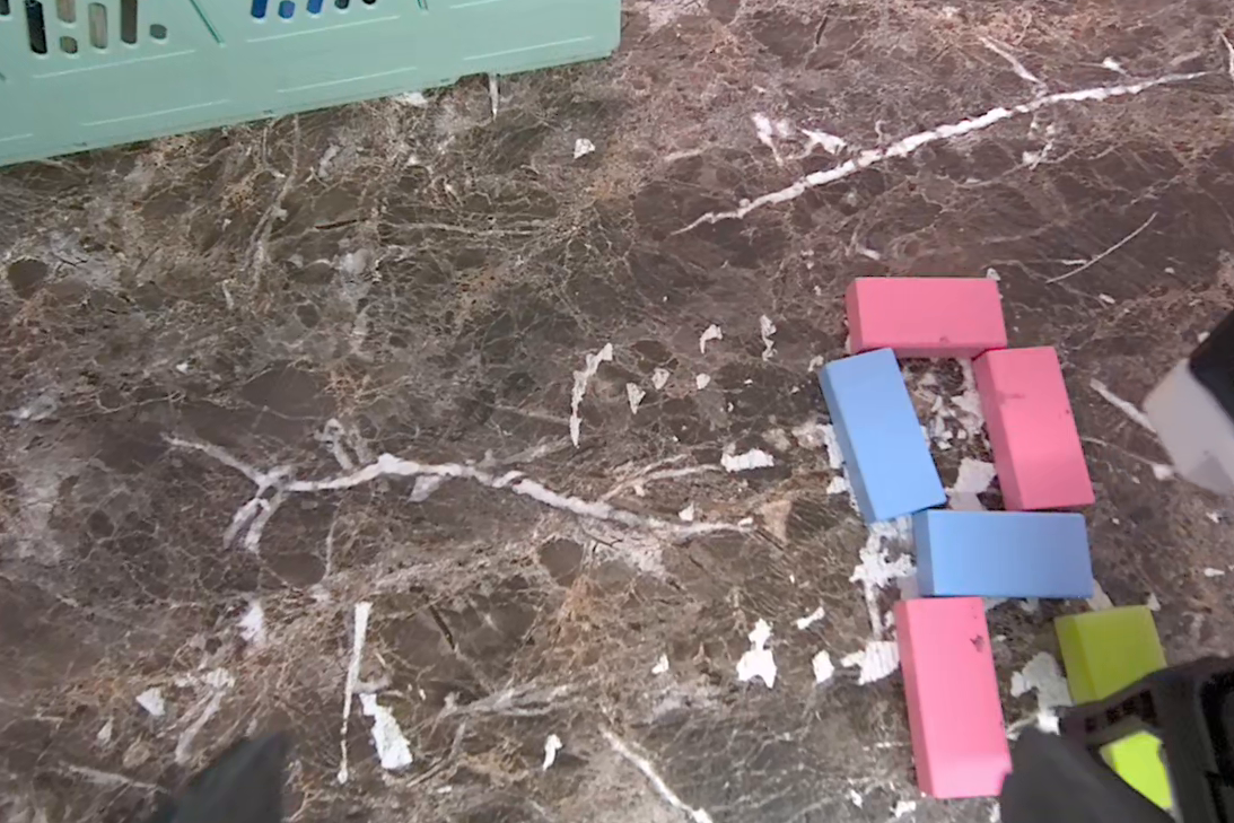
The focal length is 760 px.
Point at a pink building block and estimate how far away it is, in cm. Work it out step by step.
Location: (957, 729)
Endpoints: (907, 703), (997, 691)
Size in the image = √((997 − 907)² + (703 − 691)²) = 91 px
Real size ≈ 3.2 cm
Distance from the camera = focal length × real size / size in the image = 760 × 3.2 / 91 = 26.7 cm
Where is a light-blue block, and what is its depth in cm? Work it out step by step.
Location: (890, 466)
Endpoints: (840, 448), (921, 422)
Size in the image = √((921 − 840)² + (448 − 422)²) = 85 px
Real size ≈ 3.3 cm
Distance from the camera = focal length × real size / size in the image = 760 × 3.3 / 85 = 29.5 cm
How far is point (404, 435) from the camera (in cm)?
30.1
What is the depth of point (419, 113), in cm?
34.8
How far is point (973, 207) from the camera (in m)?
0.344
